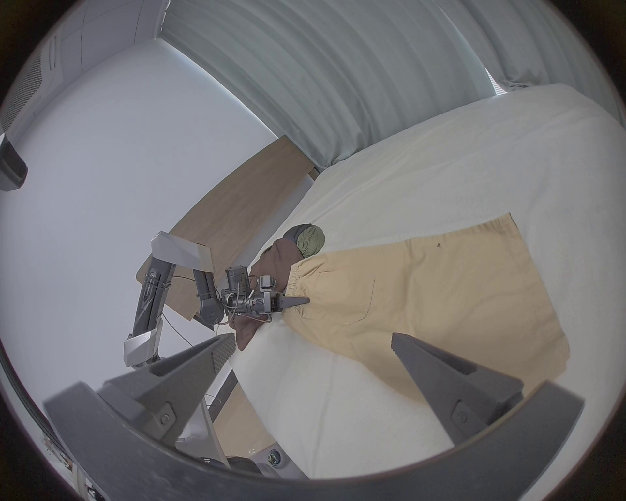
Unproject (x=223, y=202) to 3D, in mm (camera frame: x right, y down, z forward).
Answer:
(-554, -308, 961)

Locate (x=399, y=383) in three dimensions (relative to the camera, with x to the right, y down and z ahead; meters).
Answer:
(0.114, 0.171, 0.170)

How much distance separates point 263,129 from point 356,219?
131.4 centimetres

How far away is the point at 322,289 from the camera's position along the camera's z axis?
0.37 m

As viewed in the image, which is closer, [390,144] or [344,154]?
[390,144]

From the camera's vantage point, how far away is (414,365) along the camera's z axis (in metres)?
0.07

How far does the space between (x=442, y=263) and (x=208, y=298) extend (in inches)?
18.83

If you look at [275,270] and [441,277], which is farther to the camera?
[275,270]

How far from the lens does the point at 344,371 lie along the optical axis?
0.781ft

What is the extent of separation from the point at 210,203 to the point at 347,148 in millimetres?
1056

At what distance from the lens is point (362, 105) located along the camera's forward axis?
2.932 ft

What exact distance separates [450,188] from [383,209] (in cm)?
18.8

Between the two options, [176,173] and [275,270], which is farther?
[176,173]

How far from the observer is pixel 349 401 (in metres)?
0.20

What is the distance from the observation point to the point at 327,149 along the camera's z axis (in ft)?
4.11

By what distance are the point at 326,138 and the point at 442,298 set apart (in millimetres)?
1366

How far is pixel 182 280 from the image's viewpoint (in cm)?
77.5

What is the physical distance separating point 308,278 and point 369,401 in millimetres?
286

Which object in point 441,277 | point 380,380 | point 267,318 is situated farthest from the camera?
point 267,318

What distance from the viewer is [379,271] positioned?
31.1 cm

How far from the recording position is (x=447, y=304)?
19.6 cm

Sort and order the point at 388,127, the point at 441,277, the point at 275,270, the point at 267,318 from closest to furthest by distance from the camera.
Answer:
the point at 441,277 < the point at 267,318 < the point at 275,270 < the point at 388,127

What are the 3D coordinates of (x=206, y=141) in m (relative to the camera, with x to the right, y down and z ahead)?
(-0.760, -0.789, 0.961)
